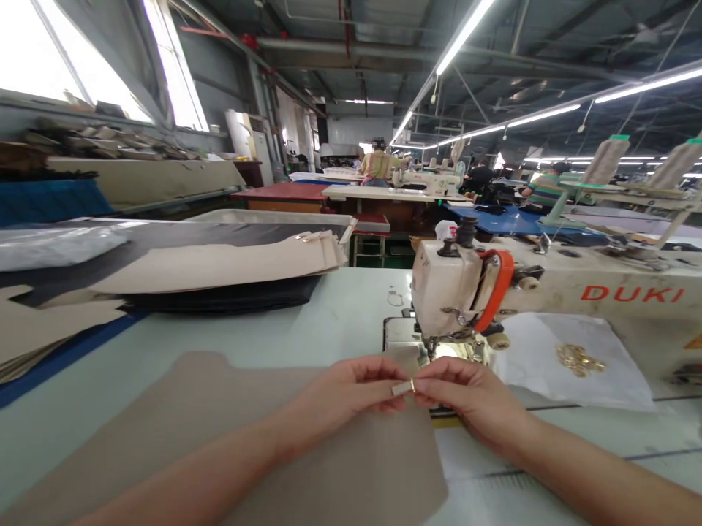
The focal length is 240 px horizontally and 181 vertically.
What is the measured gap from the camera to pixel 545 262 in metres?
0.173

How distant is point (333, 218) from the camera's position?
1672 mm

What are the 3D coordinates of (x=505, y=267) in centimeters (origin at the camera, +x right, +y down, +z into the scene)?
(10.4, 0.4, 14.1)

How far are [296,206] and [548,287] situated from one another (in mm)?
1864

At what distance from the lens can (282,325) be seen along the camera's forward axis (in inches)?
16.37

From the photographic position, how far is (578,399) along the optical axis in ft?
0.694

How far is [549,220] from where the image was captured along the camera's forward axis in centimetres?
114.5

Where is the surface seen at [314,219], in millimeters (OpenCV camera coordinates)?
(-229, -393, 1710)

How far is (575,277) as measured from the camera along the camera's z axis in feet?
0.543

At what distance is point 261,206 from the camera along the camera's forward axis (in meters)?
1.883

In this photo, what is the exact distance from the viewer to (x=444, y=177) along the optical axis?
1.842m

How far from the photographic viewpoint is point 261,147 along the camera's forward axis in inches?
231.58

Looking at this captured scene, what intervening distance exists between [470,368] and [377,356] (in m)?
0.099

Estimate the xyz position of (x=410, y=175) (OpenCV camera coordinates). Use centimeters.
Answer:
(49.3, -99.4, 191.7)
